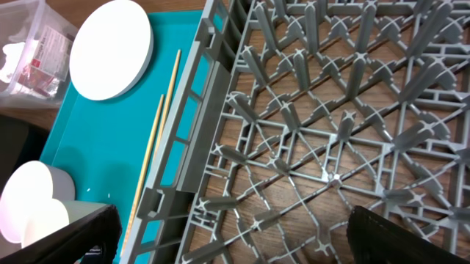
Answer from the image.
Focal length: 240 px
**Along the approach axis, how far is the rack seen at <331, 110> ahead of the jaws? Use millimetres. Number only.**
188

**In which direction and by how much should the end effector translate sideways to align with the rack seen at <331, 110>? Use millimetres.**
right by 112

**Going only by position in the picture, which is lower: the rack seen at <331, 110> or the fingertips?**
the fingertips

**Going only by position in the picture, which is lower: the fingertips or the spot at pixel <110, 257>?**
the spot at pixel <110, 257>

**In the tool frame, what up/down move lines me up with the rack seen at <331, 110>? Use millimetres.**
down by 21

